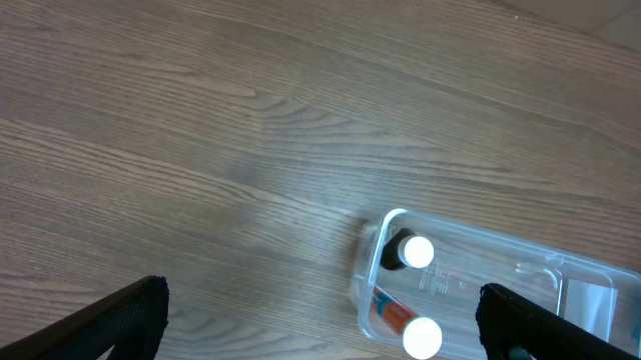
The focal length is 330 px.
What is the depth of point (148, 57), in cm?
40.9
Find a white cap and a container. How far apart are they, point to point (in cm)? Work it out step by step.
White cap: pixel (422, 333), depth ~ 27.2 cm
Container: pixel (584, 289), depth ~ 42.6 cm
Difference in the image plane ~ 26.4 cm
Depth difference = 42.6 - 27.2 = 15.4 cm
Distance = sqrt(difference in the image plane**2 + depth difference**2) = sqrt(26.4**2 + 15.4**2) = 30.6 cm
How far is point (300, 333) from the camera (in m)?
0.394
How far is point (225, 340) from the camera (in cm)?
38.0
